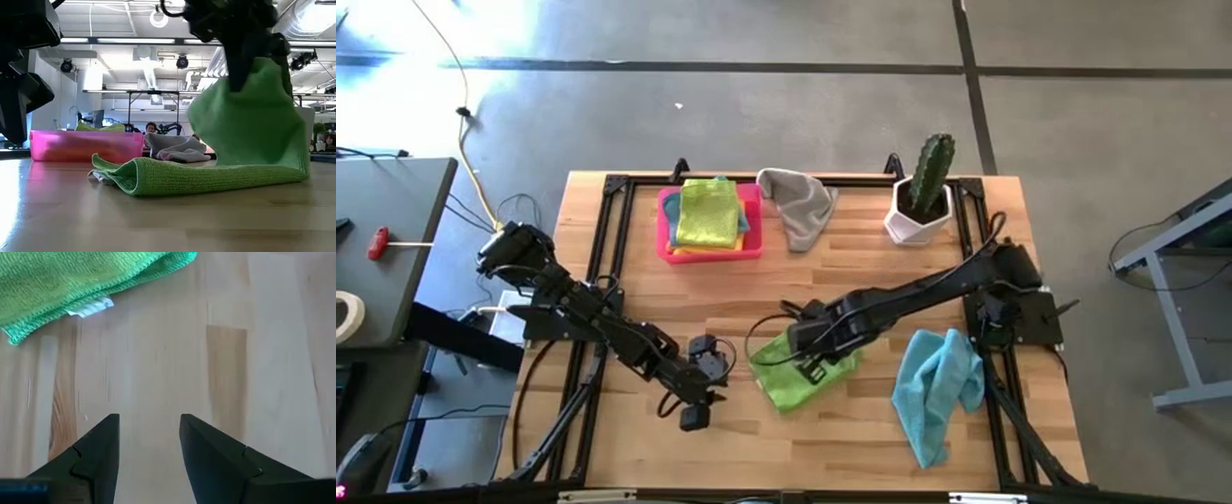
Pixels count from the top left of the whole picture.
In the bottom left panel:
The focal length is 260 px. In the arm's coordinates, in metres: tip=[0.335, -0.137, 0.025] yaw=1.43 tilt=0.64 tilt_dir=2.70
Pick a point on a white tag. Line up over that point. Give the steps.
White tag: pixel (89, 308)
Going straight down, the gripper lands at: (134, 433)
Error right in the picture ≈ -0.029 m
Error up in the picture ≈ 0.071 m
Picture right, in the arm's axes = (cos(yaw), sin(yaw)) = (cos(1.43), sin(1.43)) = (0.140, 0.990)
Picture up, in the arm's axes = (-sin(yaw), cos(yaw)) = (-0.990, 0.140)
Move = error right × picture right + error up × picture up = -0.029 × (0.140, 0.990) + 0.071 × (-0.990, 0.140) = (-0.074, -0.019) m
New position = tip + move = (0.335, -0.137) + (-0.074, -0.019) = (0.261, -0.156) m
Length of the move = √((-0.074)² + (-0.019)²) = 0.076 m
Lined up before the move (within 0.02 m)? 0.076 ≥ 0.02, so no
